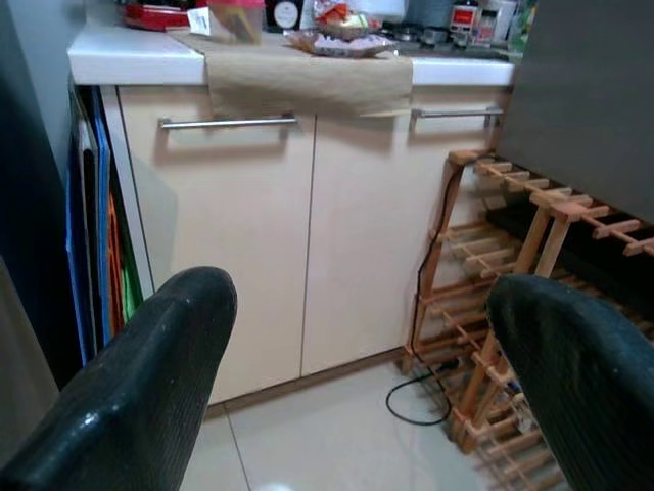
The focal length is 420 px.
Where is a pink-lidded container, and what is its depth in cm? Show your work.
Position in the image: (239, 15)
Endpoints: (218, 21), (262, 21)
Apparent size = 262 − 218 = 44 px
Actual size ≈ 7.2 cm
Depth = focal length × actual size / apparent size = 420 × 7.2 / 44 = 68.7 cm
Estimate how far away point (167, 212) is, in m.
0.624
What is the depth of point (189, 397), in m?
0.077
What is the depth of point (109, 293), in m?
0.551
